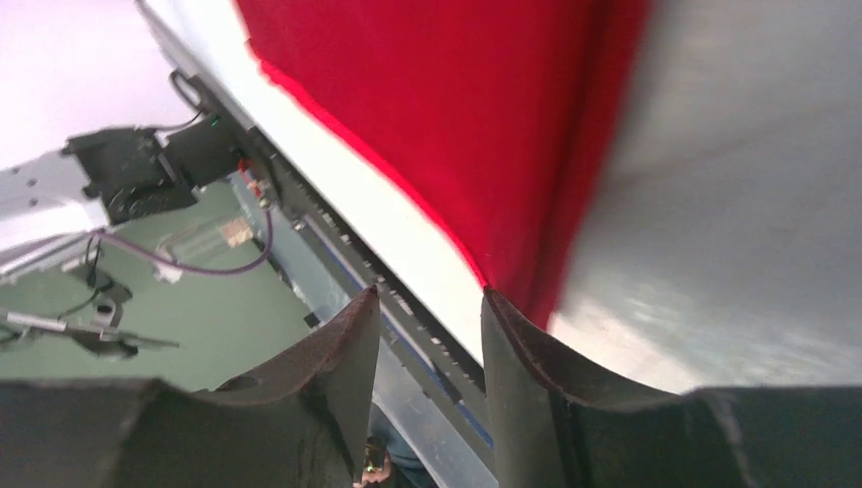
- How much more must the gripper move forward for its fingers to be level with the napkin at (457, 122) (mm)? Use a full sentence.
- Ignoring sideways offset, the napkin at (457, 122) is ahead of the fingertips along the gripper's pointing direction by 36mm.
